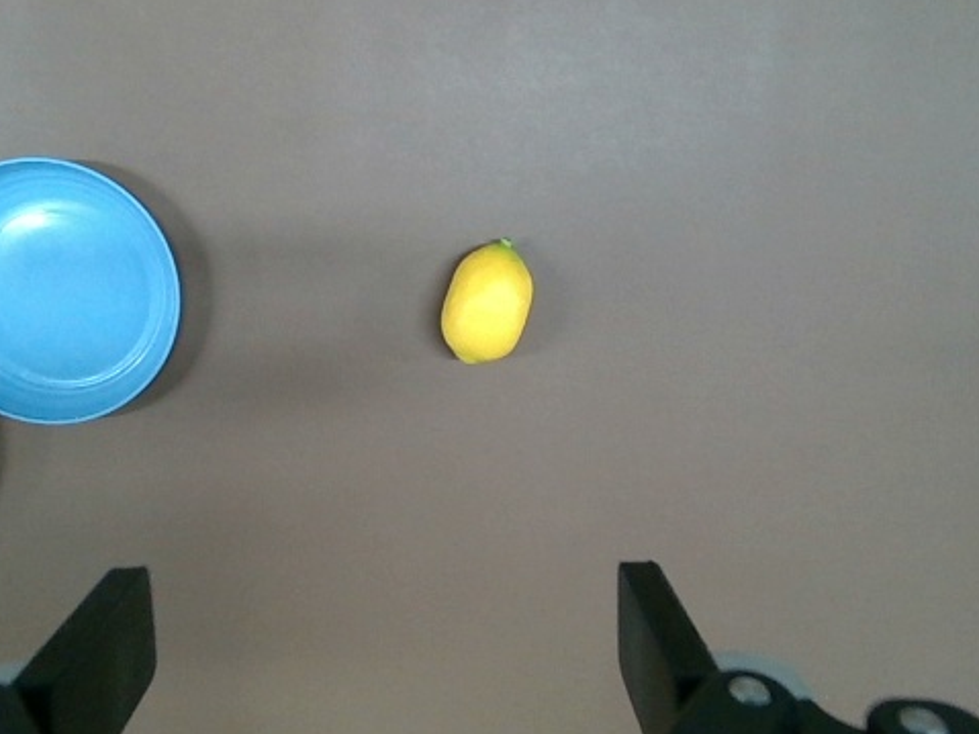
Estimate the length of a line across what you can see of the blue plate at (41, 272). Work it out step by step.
True span ≈ 19.7 cm
Edge pixels: (42, 158), (42, 422)
Span in the image = 422 − 158 = 264 px
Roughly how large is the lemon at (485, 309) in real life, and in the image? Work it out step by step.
True span ≈ 9.2 cm
Edge pixels: (469, 363), (506, 240)
Span in the image = √((506 − 469)² + (363 − 240)²) = 128 px
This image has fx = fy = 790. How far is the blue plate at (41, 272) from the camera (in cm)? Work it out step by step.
Depth = focal length × true span ÷ span in the image = 790 × 19.7 ÷ 264 = 59.0 cm
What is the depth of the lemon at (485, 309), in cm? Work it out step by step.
Depth = focal length × true span ÷ span in the image = 790 × 9.2 ÷ 128 = 56.8 cm
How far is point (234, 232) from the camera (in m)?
0.60
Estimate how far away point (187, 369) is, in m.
0.61
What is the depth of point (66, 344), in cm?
59.8
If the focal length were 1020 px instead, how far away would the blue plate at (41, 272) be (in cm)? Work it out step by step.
Depth = focal length × true span ÷ span in the image = 1020 × 19.7 ÷ 264 = 76.1 cm
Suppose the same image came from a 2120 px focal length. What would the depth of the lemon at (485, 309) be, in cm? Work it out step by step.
Depth = focal length × true span ÷ span in the image = 2120 × 9.2 ÷ 128 = 152.4 cm
